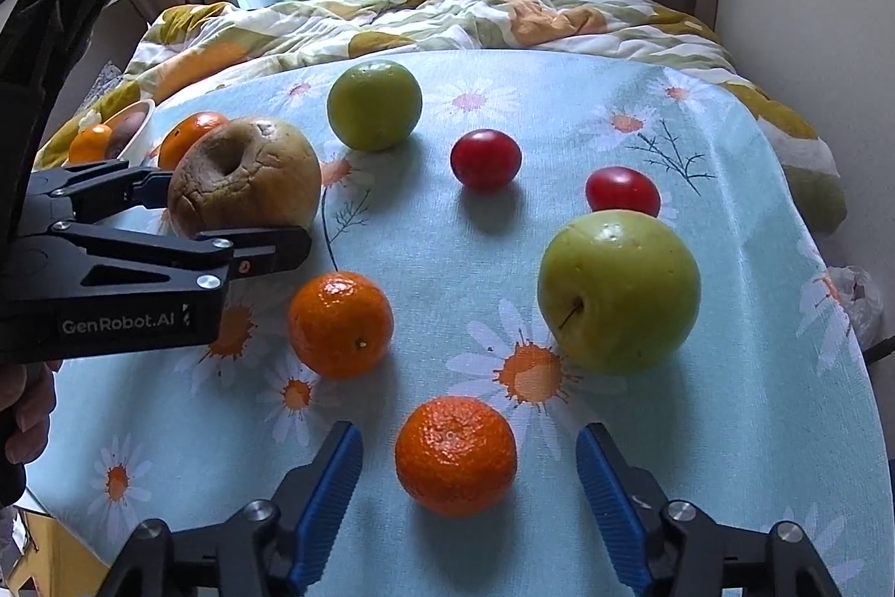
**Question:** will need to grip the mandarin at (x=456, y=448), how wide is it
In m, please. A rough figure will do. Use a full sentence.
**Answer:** The mandarin at (x=456, y=448) has a width of 0.03 m.

